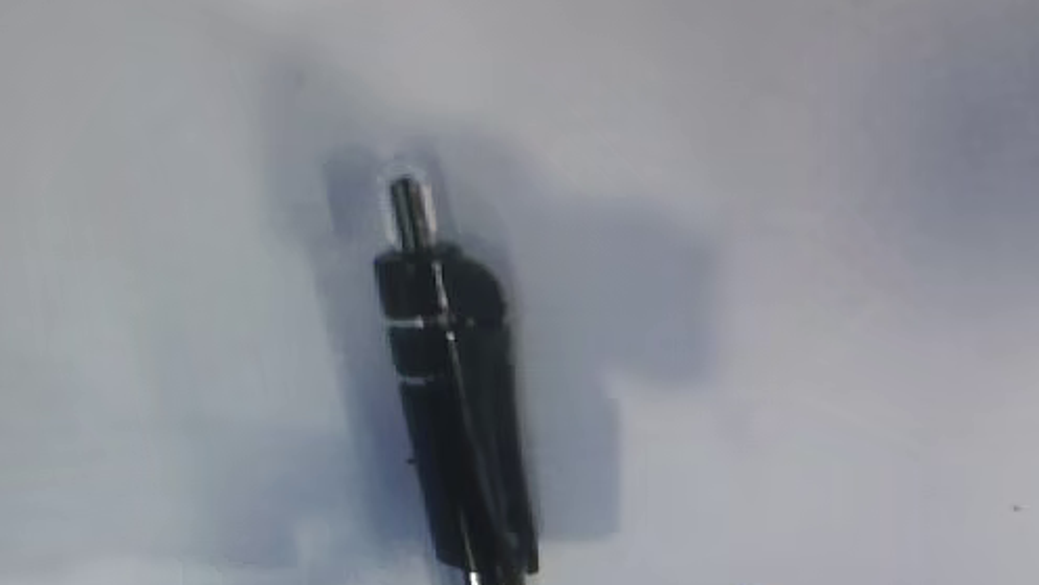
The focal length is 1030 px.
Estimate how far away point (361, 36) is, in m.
0.126
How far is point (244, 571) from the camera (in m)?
0.146
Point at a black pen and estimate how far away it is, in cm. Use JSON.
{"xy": [440, 296], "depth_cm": 12.9}
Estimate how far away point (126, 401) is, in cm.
13.7
